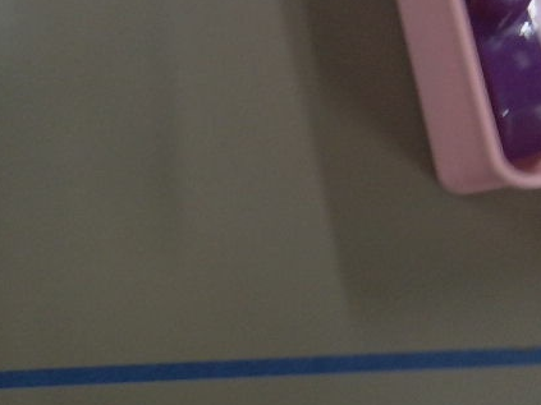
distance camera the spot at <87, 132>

Maybe 13 in.

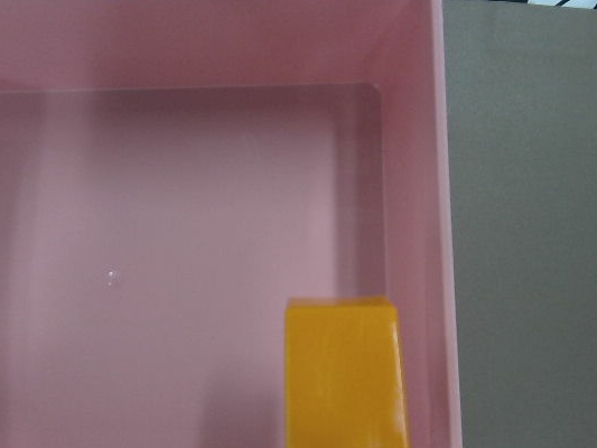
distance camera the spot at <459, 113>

Maybe 11 in.

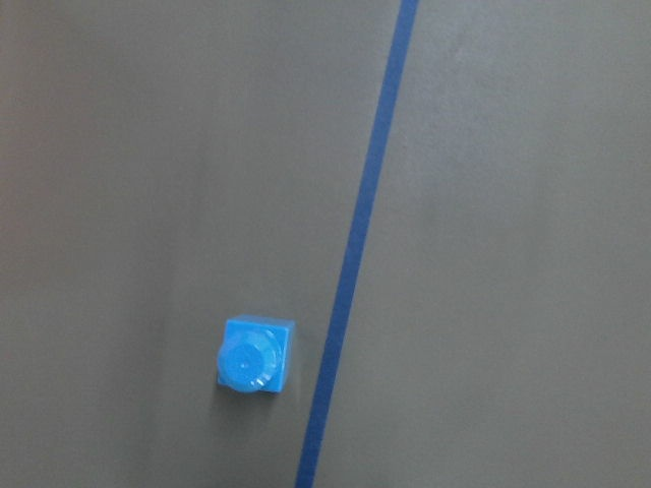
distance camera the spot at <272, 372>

Maybe 9 in.

